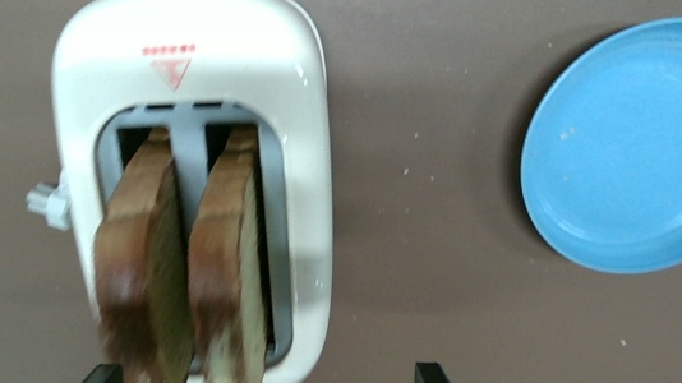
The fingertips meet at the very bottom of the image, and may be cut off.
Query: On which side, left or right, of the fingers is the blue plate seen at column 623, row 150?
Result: right
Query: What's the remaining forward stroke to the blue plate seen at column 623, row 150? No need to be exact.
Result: 0.23 meters
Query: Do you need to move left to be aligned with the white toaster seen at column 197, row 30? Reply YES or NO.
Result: YES
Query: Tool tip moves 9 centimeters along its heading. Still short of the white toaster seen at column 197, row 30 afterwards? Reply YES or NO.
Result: NO
